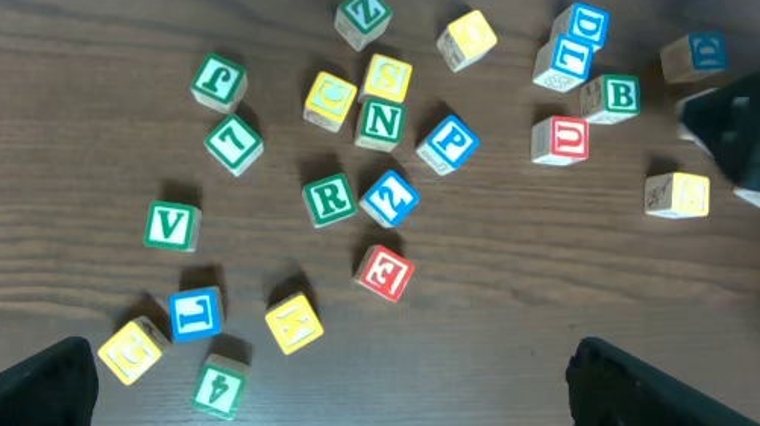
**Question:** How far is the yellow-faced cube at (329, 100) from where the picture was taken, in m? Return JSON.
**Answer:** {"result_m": 0.352}

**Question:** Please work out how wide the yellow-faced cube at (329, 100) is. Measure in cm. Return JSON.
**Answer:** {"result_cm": 2.9}

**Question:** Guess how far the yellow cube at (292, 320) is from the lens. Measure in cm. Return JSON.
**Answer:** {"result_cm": 33.0}

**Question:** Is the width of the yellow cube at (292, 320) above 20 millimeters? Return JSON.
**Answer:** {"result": true}

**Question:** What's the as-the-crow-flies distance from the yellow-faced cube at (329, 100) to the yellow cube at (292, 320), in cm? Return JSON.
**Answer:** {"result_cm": 15.5}

